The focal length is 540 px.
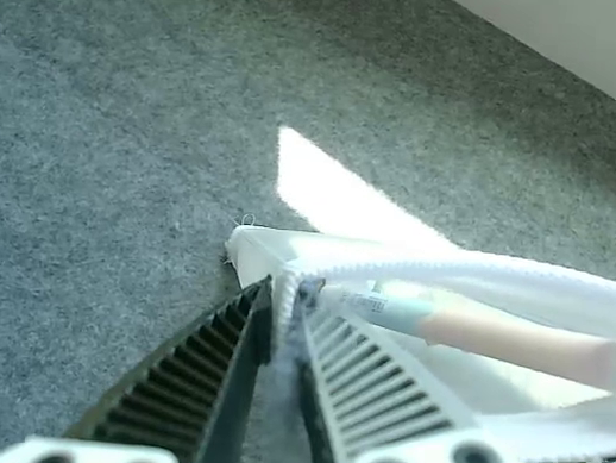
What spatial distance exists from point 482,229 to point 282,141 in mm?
144

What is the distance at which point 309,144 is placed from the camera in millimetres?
363

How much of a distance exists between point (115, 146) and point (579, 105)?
35.7 centimetres

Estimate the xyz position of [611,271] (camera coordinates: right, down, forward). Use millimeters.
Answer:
(198, 26, 361)

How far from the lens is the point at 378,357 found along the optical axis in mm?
103

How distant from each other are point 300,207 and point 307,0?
20.1 cm

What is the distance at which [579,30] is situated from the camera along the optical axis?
1.414 feet

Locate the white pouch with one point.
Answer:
[528, 286]

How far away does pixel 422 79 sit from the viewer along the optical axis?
41.6 centimetres

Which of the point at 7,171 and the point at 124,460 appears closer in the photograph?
the point at 124,460

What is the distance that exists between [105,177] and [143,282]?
0.07 meters

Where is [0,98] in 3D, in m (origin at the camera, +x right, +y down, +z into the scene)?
(-0.194, -0.084, 0.332)

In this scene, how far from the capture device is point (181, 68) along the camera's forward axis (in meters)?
0.37

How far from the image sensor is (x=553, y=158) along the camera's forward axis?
0.40 meters

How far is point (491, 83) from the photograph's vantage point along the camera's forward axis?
429 mm

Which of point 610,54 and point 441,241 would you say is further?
point 610,54

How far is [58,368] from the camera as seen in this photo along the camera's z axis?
0.861ft

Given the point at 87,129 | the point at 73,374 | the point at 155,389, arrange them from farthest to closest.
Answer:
the point at 87,129 → the point at 73,374 → the point at 155,389
